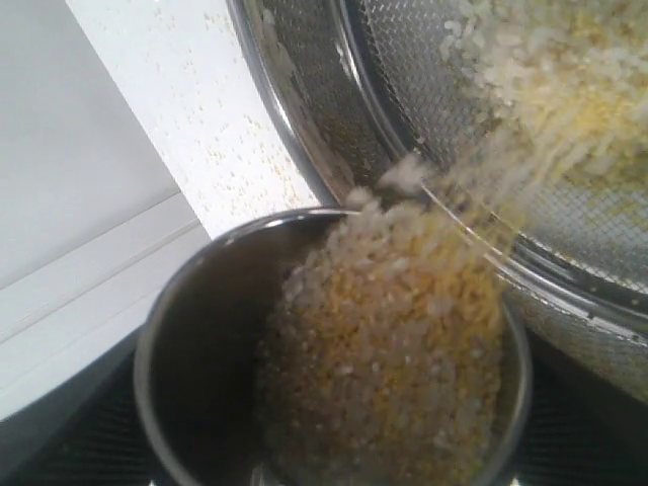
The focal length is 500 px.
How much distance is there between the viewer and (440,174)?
0.567ft

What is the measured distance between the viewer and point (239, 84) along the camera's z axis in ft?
0.885

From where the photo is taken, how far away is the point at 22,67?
2.438 ft

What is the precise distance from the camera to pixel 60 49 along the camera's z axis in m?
0.777

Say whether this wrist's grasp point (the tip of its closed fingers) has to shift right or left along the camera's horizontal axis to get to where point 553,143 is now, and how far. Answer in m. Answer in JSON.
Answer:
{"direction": "right", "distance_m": 0.064}

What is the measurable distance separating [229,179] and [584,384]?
30.3cm

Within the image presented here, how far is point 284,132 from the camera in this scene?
6.36 inches

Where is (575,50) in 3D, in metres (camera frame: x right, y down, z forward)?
(0.063, -0.042, 0.125)

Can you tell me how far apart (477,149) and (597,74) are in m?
0.043

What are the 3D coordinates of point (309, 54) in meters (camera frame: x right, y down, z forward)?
(-0.004, -0.054, 0.161)

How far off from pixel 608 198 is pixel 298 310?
0.095 metres

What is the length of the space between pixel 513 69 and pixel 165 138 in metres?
0.308

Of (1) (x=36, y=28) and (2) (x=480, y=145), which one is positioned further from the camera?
(1) (x=36, y=28)

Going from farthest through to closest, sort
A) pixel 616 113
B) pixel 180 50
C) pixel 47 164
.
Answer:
pixel 47 164, pixel 180 50, pixel 616 113

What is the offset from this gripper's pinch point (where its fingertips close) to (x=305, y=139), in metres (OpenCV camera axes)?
(-0.008, -0.058, 0.043)

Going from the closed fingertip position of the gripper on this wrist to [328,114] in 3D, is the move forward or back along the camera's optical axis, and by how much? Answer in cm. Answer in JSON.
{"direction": "forward", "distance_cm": 4.9}

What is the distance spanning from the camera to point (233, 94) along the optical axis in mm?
281

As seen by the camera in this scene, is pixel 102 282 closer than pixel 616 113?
No

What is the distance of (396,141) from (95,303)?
0.713 meters

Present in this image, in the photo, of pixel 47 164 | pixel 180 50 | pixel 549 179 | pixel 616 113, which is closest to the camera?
pixel 616 113

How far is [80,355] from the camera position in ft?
2.450

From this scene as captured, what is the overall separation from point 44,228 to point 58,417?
766mm

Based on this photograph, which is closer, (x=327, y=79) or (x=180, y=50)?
(x=327, y=79)

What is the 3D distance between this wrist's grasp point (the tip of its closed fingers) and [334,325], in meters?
0.028

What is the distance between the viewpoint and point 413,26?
5.96 inches

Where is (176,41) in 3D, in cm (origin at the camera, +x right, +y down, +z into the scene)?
(-8.6, -10.6, 29.5)

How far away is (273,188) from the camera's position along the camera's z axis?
0.311 m
